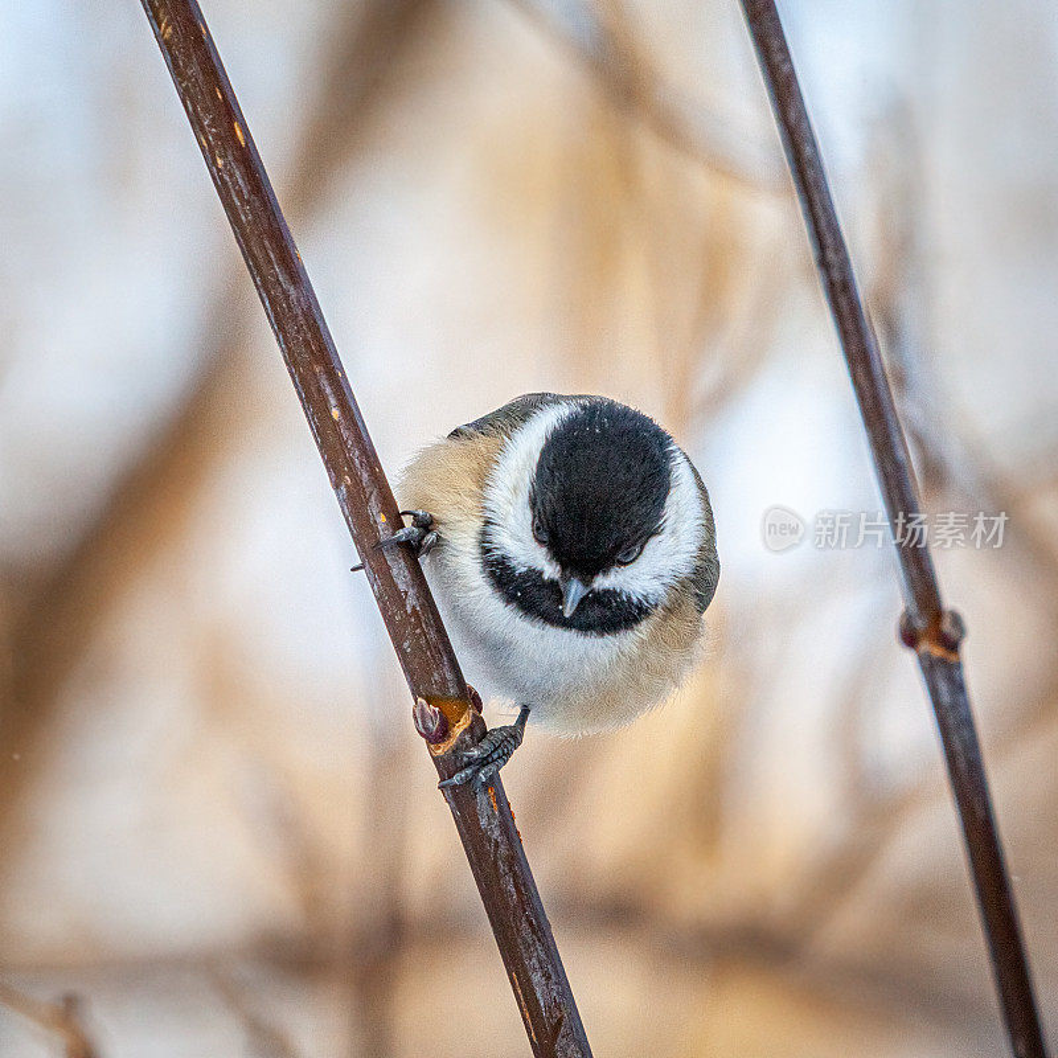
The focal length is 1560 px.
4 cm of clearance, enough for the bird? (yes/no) No
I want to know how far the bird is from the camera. 27.5 cm
